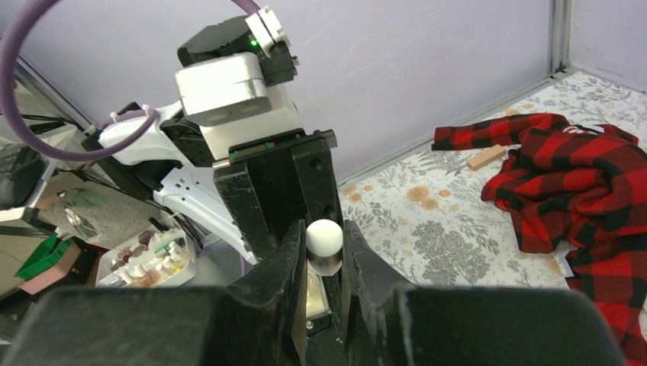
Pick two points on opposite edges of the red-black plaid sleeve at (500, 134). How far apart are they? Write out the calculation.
Physical size ~ 6.1 cm
Opposite edges: (498, 118), (502, 145)
Apparent size = sqrt((502 - 498)**2 + (145 - 118)**2) = 27 px
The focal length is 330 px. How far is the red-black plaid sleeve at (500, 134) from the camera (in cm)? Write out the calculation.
Distance from the camera = focal length * physical size / apparent size = 330 * 6.1 / 27 = 74.6 cm
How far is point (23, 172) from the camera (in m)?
0.59
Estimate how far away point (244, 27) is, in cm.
21.9
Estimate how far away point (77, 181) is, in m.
0.75
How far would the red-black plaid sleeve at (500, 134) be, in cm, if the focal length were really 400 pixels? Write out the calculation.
Distance from the camera = focal length * physical size / apparent size = 400 * 6.1 / 27 = 90.4 cm
